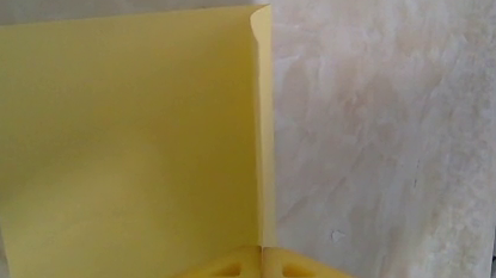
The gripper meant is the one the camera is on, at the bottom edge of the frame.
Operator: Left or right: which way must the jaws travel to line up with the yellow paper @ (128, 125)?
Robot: left
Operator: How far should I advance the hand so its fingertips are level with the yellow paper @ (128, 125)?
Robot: 0.043 m
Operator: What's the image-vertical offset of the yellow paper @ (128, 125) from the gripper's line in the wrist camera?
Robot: 0.009 m up
